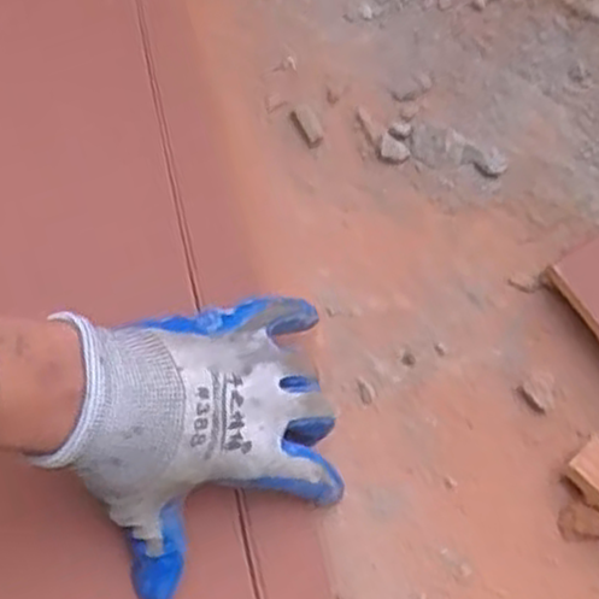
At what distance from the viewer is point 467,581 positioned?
52.8cm

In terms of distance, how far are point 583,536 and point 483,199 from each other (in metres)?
0.218

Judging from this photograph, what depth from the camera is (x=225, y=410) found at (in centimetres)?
45.0

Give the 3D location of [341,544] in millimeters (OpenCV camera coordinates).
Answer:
(23, 138, 525)

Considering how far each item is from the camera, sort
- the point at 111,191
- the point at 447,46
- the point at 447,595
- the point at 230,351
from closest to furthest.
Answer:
the point at 230,351, the point at 447,595, the point at 111,191, the point at 447,46

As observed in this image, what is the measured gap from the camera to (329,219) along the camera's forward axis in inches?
23.58

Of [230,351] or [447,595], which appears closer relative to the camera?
[230,351]

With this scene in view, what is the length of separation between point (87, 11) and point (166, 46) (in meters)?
0.060

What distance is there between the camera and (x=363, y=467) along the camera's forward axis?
54.0cm

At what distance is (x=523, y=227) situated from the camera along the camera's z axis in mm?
608

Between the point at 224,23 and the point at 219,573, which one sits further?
the point at 224,23

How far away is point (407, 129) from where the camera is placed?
62.2cm

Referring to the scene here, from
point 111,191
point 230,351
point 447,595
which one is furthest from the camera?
point 111,191

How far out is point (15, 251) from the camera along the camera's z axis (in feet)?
1.898

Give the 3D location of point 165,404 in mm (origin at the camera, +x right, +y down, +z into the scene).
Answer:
(-63, 49, 432)

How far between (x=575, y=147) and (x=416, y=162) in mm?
110

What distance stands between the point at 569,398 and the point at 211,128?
28.1cm

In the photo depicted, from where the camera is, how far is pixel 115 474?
1.397ft

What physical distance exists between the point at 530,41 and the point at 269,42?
0.183 metres

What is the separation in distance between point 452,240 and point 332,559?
0.217 m

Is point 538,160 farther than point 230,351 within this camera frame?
Yes

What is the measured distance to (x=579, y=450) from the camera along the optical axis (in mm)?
545

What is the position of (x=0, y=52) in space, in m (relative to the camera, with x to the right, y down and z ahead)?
(-0.200, -0.165, 0.607)
